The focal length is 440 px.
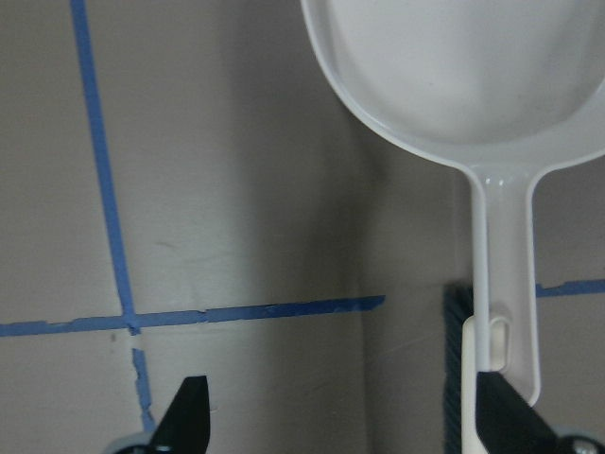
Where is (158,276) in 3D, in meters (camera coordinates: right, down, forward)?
(-0.109, 0.036, 0.325)

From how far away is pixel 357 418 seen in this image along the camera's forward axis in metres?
0.34

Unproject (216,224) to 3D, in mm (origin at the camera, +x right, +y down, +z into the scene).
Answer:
(-65, -3, 319)

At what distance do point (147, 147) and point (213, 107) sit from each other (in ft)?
0.18

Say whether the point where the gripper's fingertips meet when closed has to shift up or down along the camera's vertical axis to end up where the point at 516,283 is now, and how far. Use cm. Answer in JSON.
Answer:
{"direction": "up", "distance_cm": 2.5}

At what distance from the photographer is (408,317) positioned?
0.33 meters

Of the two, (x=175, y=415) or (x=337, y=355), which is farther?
(x=337, y=355)

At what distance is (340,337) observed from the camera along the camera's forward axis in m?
0.33

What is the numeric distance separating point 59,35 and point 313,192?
0.674 ft

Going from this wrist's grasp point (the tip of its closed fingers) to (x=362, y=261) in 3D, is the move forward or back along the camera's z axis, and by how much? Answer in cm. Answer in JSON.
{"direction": "forward", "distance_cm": 16.1}

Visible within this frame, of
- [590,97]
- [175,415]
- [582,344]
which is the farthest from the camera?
[582,344]

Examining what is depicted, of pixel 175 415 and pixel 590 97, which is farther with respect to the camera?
pixel 590 97

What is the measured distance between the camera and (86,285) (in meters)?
0.33

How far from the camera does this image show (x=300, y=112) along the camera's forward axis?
305 millimetres

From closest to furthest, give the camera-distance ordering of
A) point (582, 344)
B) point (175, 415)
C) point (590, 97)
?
point (175, 415)
point (590, 97)
point (582, 344)

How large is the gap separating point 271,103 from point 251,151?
0.118 feet

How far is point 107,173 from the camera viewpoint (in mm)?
314

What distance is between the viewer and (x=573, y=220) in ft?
1.03

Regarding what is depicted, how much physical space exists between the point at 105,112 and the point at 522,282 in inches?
11.70

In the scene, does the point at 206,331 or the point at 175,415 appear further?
the point at 206,331

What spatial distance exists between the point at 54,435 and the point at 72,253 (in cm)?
15.1

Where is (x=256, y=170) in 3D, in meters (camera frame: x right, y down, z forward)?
(-0.034, -0.041, 0.312)

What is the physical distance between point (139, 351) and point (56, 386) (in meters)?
0.07

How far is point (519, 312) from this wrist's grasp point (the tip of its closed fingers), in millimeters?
159

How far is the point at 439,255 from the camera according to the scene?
32.0 centimetres

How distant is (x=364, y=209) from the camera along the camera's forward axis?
1.035ft

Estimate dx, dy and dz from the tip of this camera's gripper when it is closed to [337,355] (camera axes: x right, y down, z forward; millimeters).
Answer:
(12, 39, 173)
